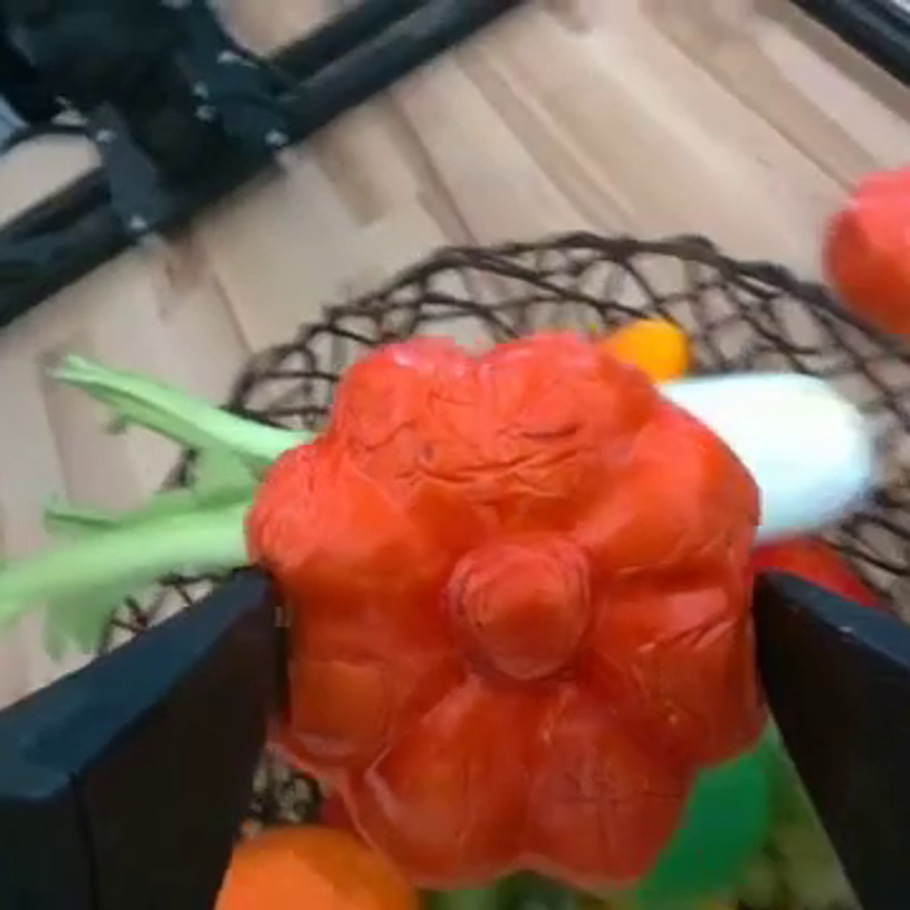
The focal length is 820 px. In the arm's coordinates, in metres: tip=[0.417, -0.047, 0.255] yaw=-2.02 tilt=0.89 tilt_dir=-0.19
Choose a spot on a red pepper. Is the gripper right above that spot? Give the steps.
Red pepper: at (516, 607)
Spot straight below the gripper: (529, 600)
Gap right in the image ≈ 0.002 m
Gap up in the image ≈ -0.006 m
Image right, in the arm's axes = (cos(yaw), sin(yaw)) = (cos(-2.02), sin(-2.02)) = (-0.434, -0.901)
Image up, in the arm's axes = (-sin(yaw), cos(yaw)) = (0.901, -0.434)
Move = gap right · image right + gap up · image up = 0.002 · (-0.434, -0.901) + (-0.006) · (0.901, -0.434) = (-0.006, 0.001) m
New position = tip + move = (0.417, -0.047) + (-0.006, 0.001) = (0.411, -0.046) m
Length of the move = √((-0.006)² + 0.001²) = 0.006 m
Lined up (within 0.02 m)? 0.006 < 0.02, so yes
